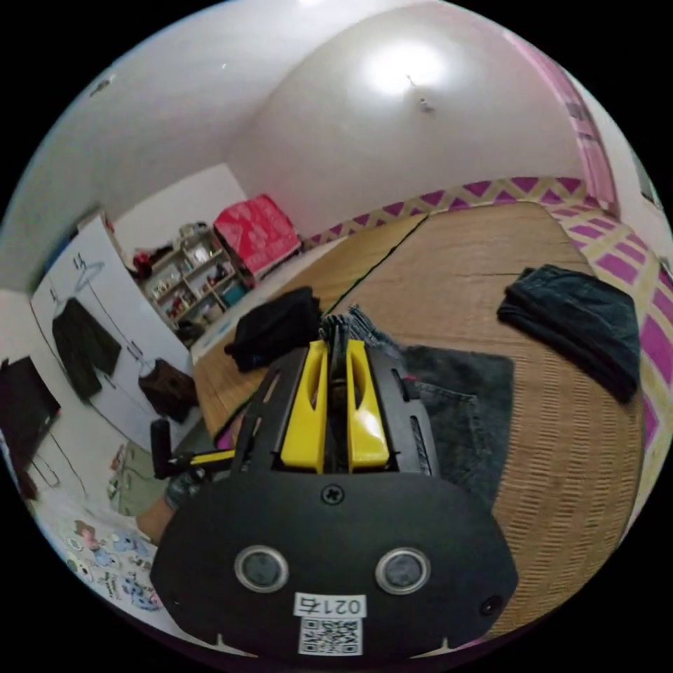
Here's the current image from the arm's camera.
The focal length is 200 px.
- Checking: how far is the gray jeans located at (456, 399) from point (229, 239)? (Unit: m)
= 3.04
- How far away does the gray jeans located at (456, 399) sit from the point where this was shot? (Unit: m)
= 0.29
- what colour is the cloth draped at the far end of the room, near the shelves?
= bright red or pinkish red
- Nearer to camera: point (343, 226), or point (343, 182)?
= point (343, 182)
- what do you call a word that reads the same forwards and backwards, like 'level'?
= it's called a palindrome.
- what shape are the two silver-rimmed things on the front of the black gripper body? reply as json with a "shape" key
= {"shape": "round"}
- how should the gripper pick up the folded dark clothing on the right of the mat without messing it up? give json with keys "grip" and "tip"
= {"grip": "pinch all the layers together at a folded edge", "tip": "lift slowly and keep it level so it doesn't unfold"}
